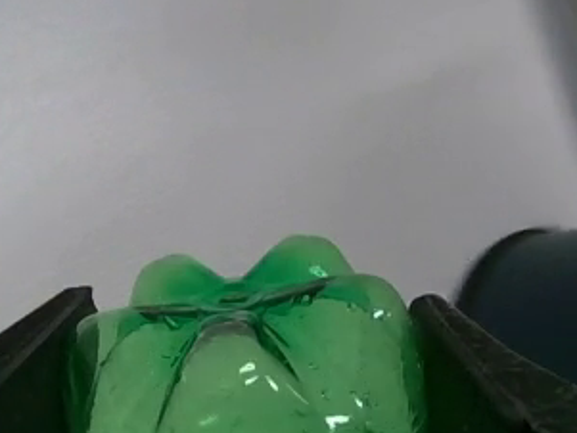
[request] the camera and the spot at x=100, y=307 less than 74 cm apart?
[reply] Yes
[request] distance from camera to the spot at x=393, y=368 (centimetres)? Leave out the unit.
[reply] 11.7
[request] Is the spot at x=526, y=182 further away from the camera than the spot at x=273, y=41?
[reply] Yes
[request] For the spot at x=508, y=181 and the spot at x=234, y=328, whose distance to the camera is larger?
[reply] spot at x=508, y=181
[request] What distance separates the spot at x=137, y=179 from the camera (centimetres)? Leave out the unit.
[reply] 39.4
